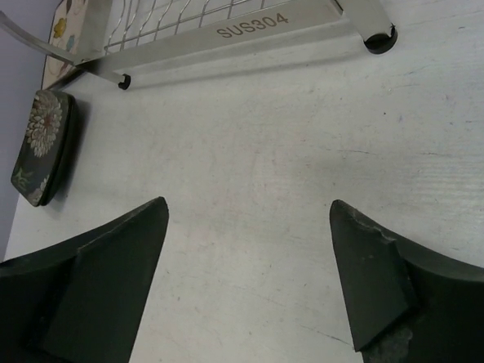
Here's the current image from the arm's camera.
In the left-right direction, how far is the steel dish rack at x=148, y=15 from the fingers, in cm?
Left 16 cm.
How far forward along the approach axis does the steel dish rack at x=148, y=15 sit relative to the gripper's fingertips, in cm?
Roughly 39 cm.
